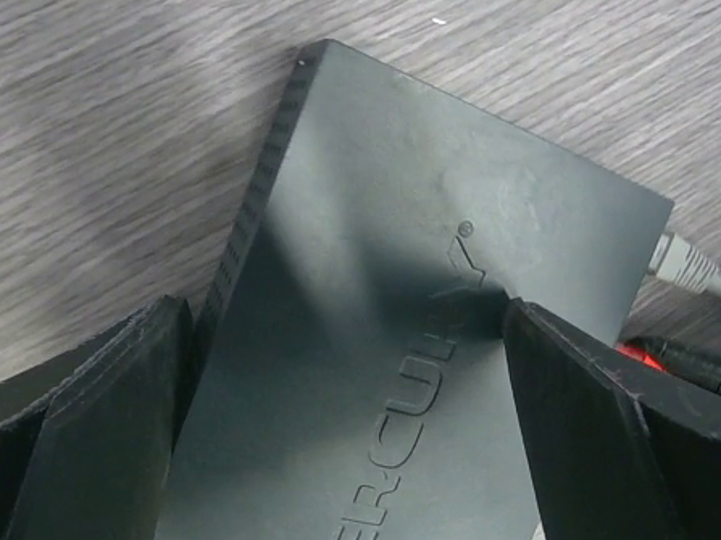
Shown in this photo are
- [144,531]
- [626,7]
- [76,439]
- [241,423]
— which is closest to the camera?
[76,439]

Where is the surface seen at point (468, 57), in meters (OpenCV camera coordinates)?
(0.028, -0.055, 0.160)

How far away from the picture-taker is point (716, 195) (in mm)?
194

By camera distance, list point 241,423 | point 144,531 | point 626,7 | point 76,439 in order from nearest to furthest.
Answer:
point 76,439, point 144,531, point 241,423, point 626,7

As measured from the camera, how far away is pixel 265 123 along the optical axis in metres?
0.149

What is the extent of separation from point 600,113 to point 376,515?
0.401 feet

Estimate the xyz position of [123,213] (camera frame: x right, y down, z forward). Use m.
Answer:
(-0.054, -0.013, 0.145)

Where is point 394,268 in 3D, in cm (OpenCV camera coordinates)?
(0.7, 0.0, 14.0)

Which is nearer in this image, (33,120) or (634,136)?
(33,120)

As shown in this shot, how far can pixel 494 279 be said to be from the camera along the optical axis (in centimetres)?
14.8

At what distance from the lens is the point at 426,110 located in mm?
133

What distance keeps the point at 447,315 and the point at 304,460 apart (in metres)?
0.046

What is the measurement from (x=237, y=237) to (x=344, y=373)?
0.038 m

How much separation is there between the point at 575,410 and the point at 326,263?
58 mm

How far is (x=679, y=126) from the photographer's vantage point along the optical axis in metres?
0.184

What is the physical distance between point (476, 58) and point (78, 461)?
0.128 meters

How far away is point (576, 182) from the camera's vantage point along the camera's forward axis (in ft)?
0.486

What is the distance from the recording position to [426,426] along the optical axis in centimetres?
15.2

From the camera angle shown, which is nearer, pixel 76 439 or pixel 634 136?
pixel 76 439

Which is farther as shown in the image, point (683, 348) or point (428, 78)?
point (683, 348)

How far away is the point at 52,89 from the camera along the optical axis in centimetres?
13.4

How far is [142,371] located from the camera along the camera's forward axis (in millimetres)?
114

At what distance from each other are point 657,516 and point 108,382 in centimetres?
7.9
